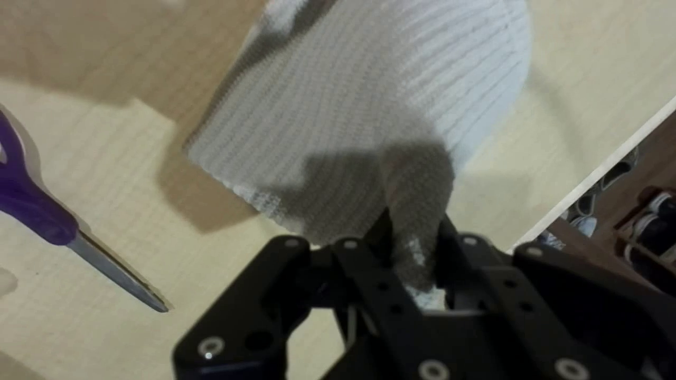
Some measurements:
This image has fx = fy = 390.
depth of the spot at pixel (653,65)
Somewhere near 31.1 centimeters.

which of the spot at pixel (536,315) and the spot at pixel (162,169) does the camera see from farther away
I'd go with the spot at pixel (162,169).

Do you think the spot at pixel (31,19) or the spot at pixel (456,119) is closer to the camera?
The spot at pixel (456,119).

How far back from the lens is the spot at pixel (463,142)?
Approximately 14.2 centimeters.

What's the 3D distance the spot at pixel (536,315) to the spot at pixel (456,119)?
Best guess: 7.4 centimeters.

How much distance separates the camera from the spot at pixel (104,64)?
It's 21.6 centimeters away.

